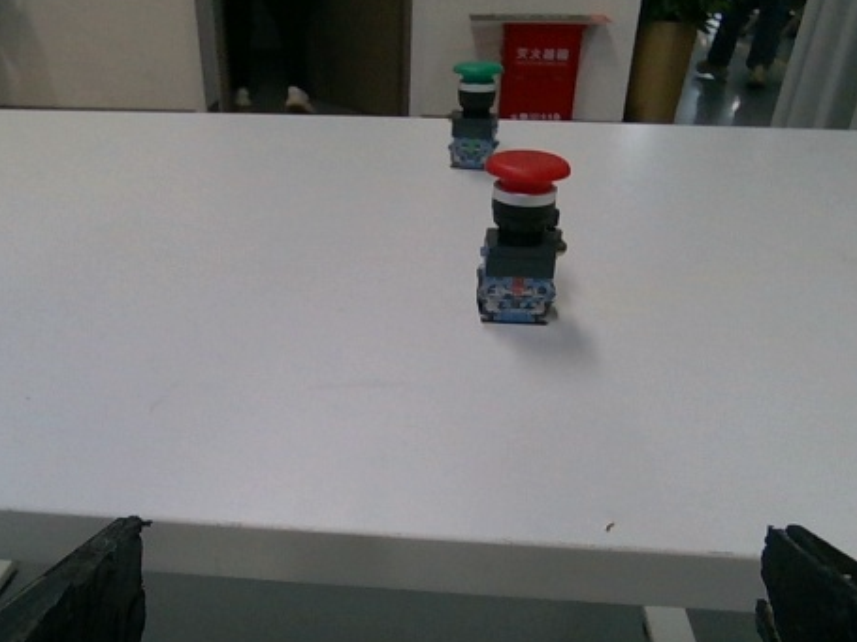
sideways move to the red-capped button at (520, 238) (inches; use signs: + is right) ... 2.1
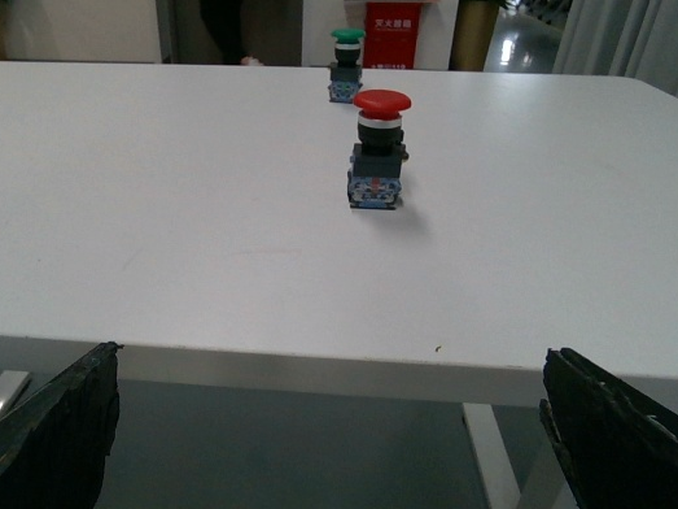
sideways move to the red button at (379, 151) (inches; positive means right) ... 2.1
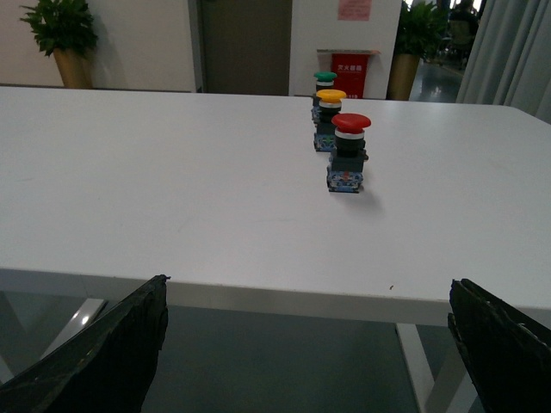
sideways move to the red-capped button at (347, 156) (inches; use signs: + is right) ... 2.4
